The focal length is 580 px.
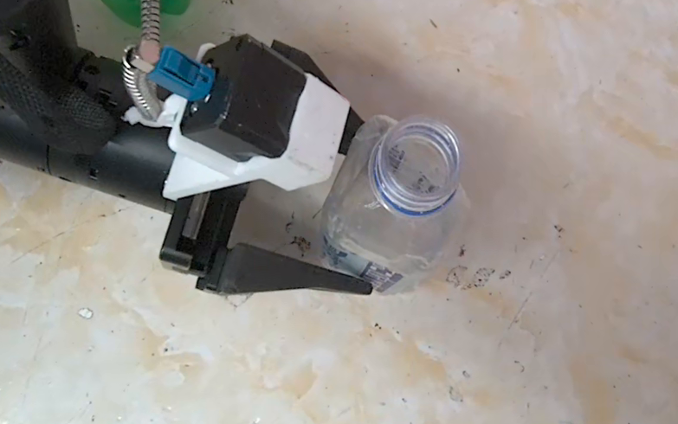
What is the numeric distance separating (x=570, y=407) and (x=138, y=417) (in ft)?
0.810

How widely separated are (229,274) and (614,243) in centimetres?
24.6

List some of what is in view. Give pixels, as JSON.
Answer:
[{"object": "small clear plastic bottle", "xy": [392, 206]}]

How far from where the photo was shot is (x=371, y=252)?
0.262 m

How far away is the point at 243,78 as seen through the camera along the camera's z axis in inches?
7.09

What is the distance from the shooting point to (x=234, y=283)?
10.33 inches

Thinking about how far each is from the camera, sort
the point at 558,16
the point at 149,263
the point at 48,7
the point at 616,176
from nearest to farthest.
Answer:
the point at 48,7
the point at 149,263
the point at 616,176
the point at 558,16

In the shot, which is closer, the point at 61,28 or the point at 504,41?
the point at 61,28

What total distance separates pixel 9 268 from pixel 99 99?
0.150 metres

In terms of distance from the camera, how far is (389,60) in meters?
0.383

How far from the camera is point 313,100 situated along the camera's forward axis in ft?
0.639

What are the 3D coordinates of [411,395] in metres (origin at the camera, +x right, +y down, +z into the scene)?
(0.043, 0.098, 0.335)

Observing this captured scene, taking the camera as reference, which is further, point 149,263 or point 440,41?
point 440,41

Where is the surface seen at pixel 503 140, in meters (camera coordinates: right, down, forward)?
(0.108, -0.044, 0.374)

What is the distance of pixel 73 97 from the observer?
0.229 meters

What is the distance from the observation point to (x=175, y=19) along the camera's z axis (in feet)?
1.248

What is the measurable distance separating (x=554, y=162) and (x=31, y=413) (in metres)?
0.337

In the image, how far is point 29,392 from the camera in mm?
325
